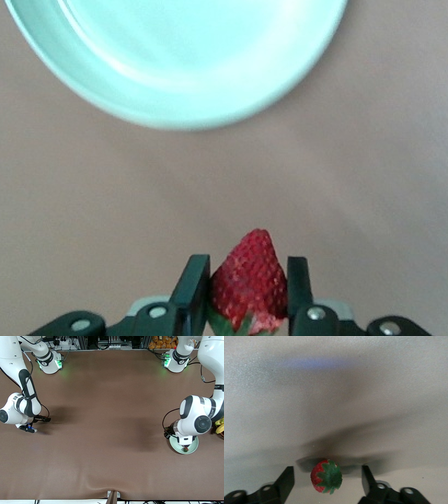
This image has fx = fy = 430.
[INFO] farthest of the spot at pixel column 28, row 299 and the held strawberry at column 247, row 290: the spot at pixel column 28, row 299
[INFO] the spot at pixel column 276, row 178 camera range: 0.276 metres
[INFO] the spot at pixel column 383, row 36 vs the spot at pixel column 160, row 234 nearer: the spot at pixel column 383, row 36
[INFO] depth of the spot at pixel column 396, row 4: 0.216 metres
